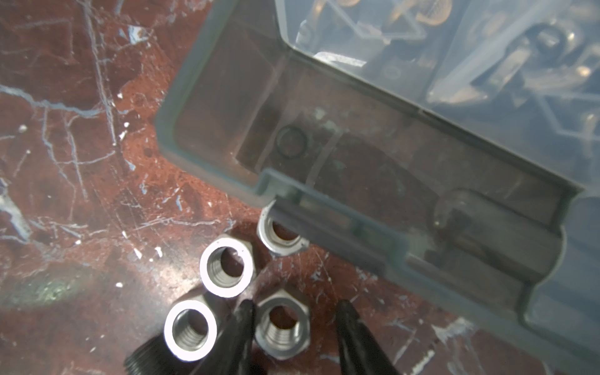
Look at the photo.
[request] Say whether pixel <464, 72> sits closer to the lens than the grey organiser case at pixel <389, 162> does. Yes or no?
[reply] Yes.
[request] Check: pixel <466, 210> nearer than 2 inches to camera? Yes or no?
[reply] No.
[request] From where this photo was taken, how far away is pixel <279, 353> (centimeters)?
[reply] 8.9
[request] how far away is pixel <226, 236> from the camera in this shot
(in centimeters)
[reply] 9.9
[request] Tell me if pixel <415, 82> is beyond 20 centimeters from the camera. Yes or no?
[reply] No.
